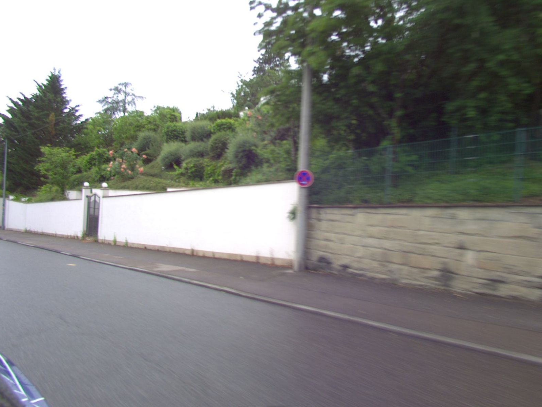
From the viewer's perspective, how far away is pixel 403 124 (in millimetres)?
8901

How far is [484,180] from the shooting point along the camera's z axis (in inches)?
260

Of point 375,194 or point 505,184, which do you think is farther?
point 375,194

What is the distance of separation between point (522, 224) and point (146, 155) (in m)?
23.8

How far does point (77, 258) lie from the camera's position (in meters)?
12.3

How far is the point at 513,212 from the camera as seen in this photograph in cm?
576

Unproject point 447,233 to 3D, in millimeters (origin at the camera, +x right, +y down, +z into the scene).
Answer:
(3376, 561, 6401)

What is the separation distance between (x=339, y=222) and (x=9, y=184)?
41.9 metres

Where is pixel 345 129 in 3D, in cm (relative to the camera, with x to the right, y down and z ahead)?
(222, -217, 1008)

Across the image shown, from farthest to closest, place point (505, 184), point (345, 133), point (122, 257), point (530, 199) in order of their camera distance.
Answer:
point (122, 257) → point (345, 133) → point (505, 184) → point (530, 199)

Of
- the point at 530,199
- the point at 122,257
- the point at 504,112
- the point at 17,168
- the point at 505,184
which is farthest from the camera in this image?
the point at 17,168

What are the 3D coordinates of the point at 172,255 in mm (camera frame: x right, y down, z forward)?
(-3534, 1828, 12218)

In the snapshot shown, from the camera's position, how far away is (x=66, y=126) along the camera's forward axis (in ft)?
104

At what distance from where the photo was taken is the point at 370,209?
24.7ft

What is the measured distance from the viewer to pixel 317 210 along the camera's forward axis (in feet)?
27.7

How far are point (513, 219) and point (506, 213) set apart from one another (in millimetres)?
147

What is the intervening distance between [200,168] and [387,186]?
479 inches

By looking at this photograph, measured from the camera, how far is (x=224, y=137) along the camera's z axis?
1809 cm

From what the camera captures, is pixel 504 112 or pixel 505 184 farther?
pixel 504 112

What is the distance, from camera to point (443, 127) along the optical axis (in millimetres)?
10638

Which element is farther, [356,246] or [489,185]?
[356,246]

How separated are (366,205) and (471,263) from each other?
234 centimetres

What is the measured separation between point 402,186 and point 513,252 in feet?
8.85
